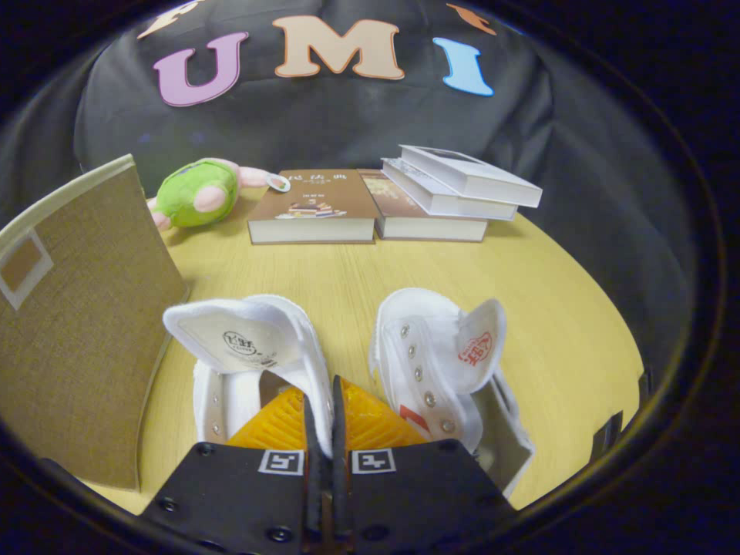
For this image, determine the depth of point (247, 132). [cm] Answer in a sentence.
From the viewpoint of this photo, point (247, 132) is 50.1 cm away.
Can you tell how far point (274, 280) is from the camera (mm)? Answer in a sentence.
From where the picture was taken, point (274, 280) is about 259 mm away.
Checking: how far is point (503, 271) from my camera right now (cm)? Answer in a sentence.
In this image, the depth of point (503, 271) is roughly 32.2 cm.
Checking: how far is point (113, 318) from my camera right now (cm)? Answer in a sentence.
Seen from the camera, point (113, 318) lies at a depth of 10.5 cm.
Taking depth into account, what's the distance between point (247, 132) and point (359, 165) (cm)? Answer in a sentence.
The Euclidean distance from point (247, 132) to point (359, 165) measures 32.6 cm.
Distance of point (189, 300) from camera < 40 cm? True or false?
true
